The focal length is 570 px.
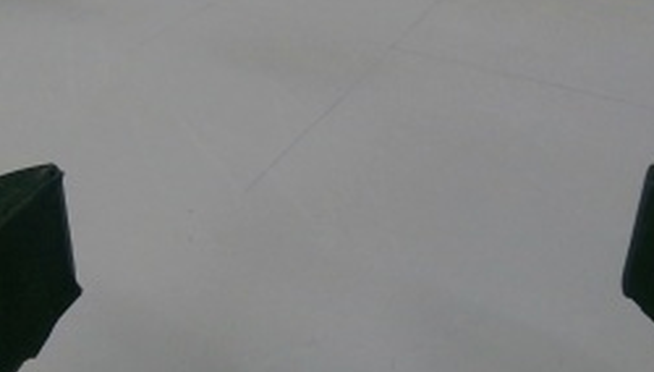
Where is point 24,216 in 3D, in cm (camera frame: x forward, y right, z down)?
(7.3, -4.0, 0.4)

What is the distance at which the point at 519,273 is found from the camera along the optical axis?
0.183 meters

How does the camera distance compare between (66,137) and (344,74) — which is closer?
(66,137)

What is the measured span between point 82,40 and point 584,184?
0.258m

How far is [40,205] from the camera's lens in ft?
0.250

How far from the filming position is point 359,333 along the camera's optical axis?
0.164 metres

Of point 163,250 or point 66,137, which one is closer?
point 163,250

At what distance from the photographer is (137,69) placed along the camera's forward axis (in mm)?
279

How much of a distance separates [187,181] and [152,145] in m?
0.029

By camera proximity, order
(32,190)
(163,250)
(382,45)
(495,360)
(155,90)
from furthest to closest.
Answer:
(382,45)
(155,90)
(163,250)
(495,360)
(32,190)

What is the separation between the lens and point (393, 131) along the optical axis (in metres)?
0.241

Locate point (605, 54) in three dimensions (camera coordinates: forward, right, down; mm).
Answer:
(300, 145, -69)

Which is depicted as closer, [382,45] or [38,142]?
[38,142]

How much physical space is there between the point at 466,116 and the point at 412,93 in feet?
0.096

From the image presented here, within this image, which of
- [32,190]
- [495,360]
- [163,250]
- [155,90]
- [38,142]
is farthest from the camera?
[155,90]

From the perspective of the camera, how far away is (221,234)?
0.632 feet

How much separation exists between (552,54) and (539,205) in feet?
0.412

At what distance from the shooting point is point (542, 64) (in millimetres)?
289

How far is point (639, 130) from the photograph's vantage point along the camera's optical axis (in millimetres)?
246

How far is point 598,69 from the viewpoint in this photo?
0.287 m

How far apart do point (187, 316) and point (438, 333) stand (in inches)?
2.87

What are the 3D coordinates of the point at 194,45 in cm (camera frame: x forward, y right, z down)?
(29.9, -7.1, -7.5)

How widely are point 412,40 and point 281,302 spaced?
0.186 m
